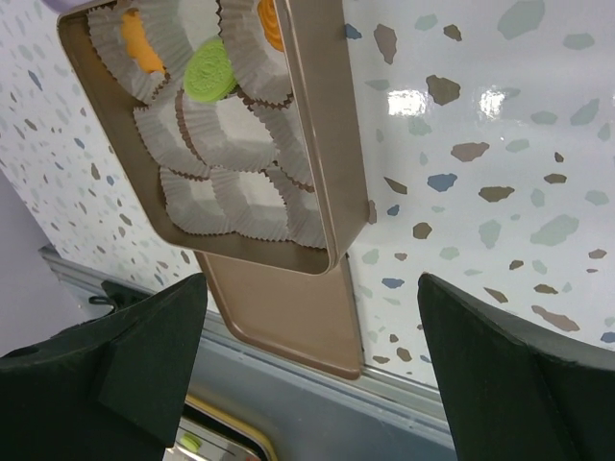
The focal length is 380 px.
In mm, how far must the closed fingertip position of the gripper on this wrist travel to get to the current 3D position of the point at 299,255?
136

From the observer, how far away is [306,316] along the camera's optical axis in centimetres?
39.5

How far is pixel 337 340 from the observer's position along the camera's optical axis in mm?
391

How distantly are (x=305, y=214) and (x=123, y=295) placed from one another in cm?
44.9

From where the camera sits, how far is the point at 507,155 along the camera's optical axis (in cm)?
21.0

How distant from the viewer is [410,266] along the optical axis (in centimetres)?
29.1

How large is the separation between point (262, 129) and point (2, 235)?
63.9 centimetres

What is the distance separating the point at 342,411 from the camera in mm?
472

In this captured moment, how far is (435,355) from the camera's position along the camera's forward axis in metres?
0.13

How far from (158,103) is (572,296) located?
320 mm

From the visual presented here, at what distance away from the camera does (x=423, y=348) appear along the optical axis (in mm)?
337

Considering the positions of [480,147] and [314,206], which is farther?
[314,206]

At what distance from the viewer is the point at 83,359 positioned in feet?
0.23

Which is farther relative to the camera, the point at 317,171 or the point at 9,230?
the point at 9,230

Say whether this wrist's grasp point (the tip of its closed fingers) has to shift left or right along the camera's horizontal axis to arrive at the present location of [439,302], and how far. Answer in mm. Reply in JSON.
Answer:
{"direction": "right", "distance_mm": 42}

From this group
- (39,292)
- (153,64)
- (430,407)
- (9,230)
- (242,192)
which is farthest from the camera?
(39,292)

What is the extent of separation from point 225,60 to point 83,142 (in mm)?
276

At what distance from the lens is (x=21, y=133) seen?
48.5 cm

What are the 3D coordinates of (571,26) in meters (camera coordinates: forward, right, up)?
(0.166, 0.114, 0.094)

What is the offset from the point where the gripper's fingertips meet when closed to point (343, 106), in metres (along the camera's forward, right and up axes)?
(0.075, 0.018, 0.095)

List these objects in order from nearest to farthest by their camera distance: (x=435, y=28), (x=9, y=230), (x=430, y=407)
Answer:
(x=435, y=28), (x=430, y=407), (x=9, y=230)

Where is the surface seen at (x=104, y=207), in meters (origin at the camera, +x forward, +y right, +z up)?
(0.490, -0.275, 0.037)

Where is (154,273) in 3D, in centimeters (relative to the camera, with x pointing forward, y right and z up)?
(52.7, -22.5, -5.1)

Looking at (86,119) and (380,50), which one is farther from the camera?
(86,119)

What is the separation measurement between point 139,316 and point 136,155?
25.4 cm

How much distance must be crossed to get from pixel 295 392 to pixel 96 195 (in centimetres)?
36.7

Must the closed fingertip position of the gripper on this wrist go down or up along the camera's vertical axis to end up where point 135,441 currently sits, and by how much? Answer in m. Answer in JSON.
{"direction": "down", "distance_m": 0.031}
